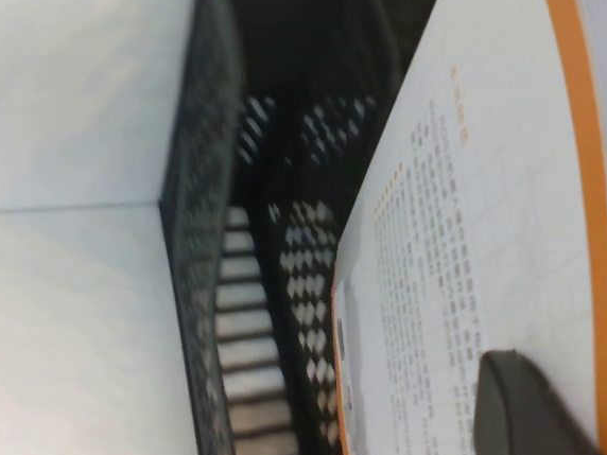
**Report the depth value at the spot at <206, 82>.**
That's 364 mm.

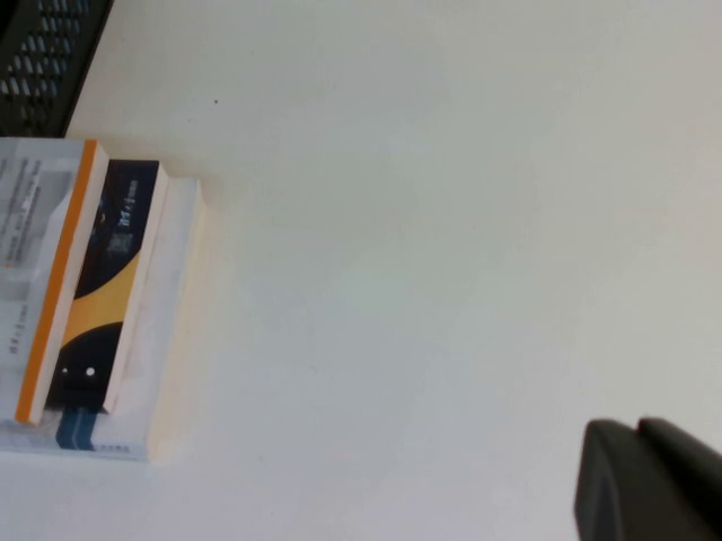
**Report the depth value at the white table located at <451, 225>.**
That's 495 mm.

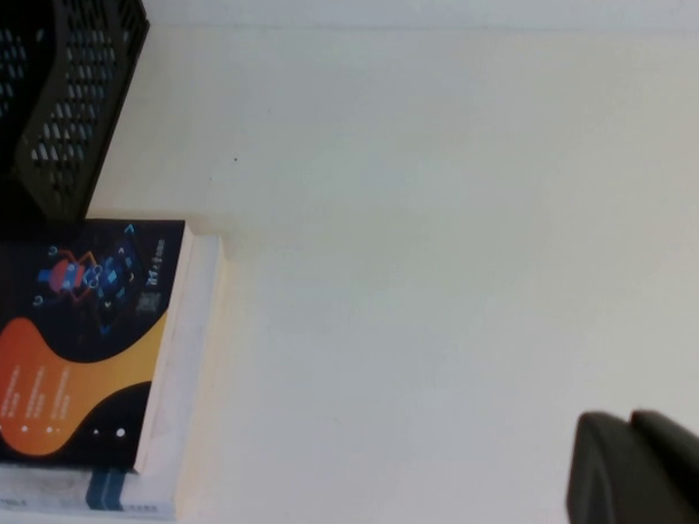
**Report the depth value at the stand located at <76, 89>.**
That's 530 mm.

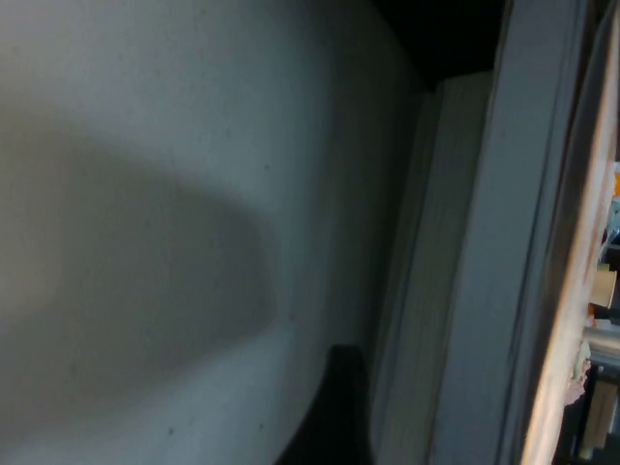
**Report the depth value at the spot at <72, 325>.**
That's 106 mm.

